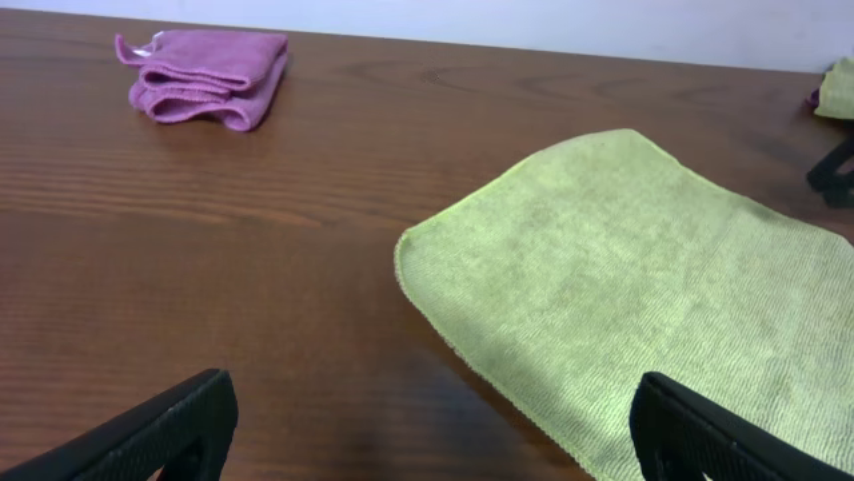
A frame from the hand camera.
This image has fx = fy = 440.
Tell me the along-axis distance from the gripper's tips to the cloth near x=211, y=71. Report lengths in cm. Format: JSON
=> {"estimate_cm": 32.0}
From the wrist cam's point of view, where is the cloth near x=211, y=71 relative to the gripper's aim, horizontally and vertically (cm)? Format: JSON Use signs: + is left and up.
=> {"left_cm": 18.6, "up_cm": 4.1}
